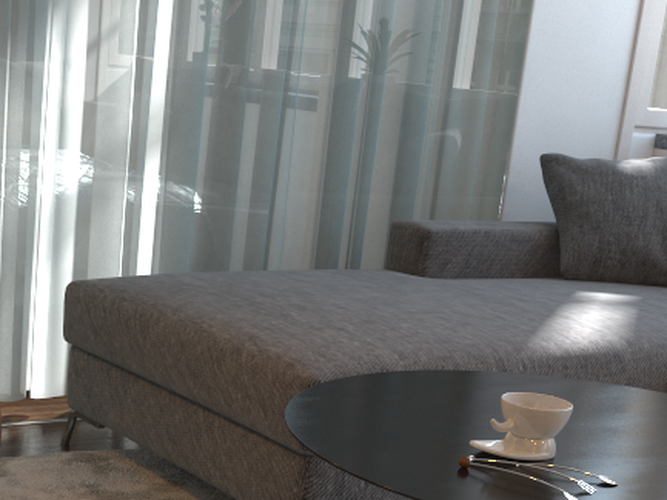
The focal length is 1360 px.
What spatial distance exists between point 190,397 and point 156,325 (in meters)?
0.19

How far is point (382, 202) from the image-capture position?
3.95m

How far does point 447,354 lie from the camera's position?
265 cm

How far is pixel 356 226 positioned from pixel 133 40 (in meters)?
0.88

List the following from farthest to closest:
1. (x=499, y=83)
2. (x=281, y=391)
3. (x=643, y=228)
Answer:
1. (x=499, y=83)
2. (x=643, y=228)
3. (x=281, y=391)

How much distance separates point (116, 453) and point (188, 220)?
2.27 ft

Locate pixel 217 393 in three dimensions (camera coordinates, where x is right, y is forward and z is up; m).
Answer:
(-0.22, 2.62, -0.27)

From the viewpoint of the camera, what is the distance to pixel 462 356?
8.75 ft

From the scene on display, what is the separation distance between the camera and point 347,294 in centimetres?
309

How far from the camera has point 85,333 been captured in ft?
10.0

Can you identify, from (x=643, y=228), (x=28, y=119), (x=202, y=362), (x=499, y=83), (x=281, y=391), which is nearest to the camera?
(x=281, y=391)

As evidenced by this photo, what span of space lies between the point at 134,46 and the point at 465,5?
1.07 metres

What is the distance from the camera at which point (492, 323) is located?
9.61 feet

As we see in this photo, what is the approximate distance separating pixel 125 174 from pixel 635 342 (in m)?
1.30

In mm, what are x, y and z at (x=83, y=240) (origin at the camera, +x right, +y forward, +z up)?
(-617, 3380, 25)

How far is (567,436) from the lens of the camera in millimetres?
1891

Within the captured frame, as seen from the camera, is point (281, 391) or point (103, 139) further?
point (103, 139)

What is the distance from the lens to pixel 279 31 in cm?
364

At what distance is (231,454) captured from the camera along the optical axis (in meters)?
2.62

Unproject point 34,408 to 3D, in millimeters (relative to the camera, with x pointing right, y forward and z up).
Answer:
(-749, 3364, -391)

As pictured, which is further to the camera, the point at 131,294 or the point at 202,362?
the point at 131,294

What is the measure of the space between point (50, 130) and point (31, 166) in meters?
0.10

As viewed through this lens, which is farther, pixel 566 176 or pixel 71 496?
pixel 566 176
